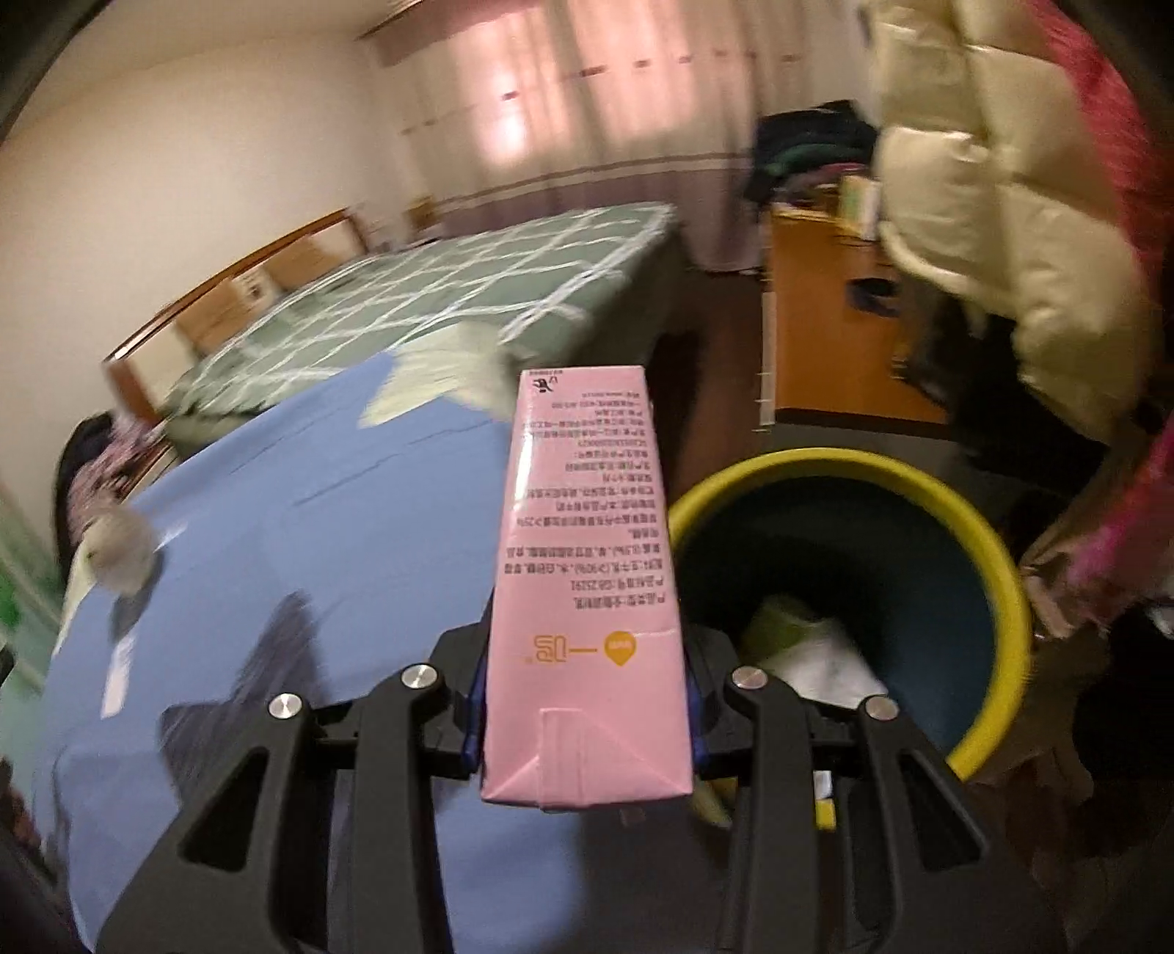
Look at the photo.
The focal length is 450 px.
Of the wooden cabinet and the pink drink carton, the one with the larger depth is the wooden cabinet.
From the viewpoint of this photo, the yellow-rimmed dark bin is 265 mm away.
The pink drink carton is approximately 38 mm in width.
